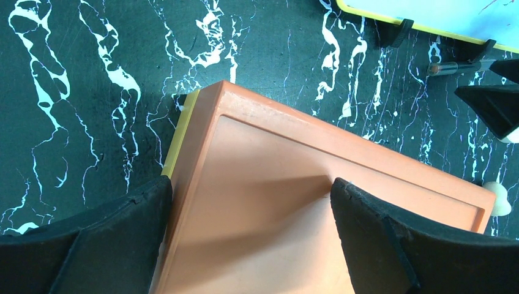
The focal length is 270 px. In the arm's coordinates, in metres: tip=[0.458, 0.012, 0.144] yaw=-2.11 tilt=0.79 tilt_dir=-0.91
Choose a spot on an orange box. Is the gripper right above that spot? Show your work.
Orange box: at (258, 157)
Where the gripper would land: (250, 181)
Error right in the image ≈ -0.001 m
Error up in the image ≈ 0.016 m
Image right, in the arm's axes = (cos(yaw), sin(yaw)) = (cos(-2.11), sin(-2.11)) = (-0.513, -0.858)
Image up, in the arm's axes = (-sin(yaw), cos(yaw)) = (0.858, -0.513)
Move = error right × image right + error up × image up = -0.001 × (-0.513, -0.858) + 0.016 × (0.858, -0.513) = (0.014, -0.007) m
Target = tip + move = (0.458, 0.012) + (0.014, -0.007) = (0.472, 0.005) m
Distance to move = √(0.014² + (-0.007)²) = 0.016 m
Lined up (within 0.02 m)? 0.016 < 0.02, so yes
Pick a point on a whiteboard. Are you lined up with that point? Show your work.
Whiteboard: at (470, 21)
Where the gripper would land: (250, 181)
Error right in the image ≈ 0.312 m
Error up in the image ≈ 0.145 m
Image right, in the arm's axes = (cos(yaw), sin(yaw)) = (cos(-2.11), sin(-2.11)) = (-0.513, -0.858)
Image up, in the arm's axes = (-sin(yaw), cos(yaw)) = (0.858, -0.513)
Move = error right × image right + error up × image up = 0.312 × (-0.513, -0.858) + 0.145 × (0.858, -0.513) = (-0.036, -0.342) m
Target = tip + move = (0.458, 0.012) + (-0.036, -0.342) = (0.422, -0.330) m
Distance to move = √((-0.036)² + (-0.342)²) = 0.344 m
Lined up (within 0.02 m)? 0.344 ≥ 0.02, so no
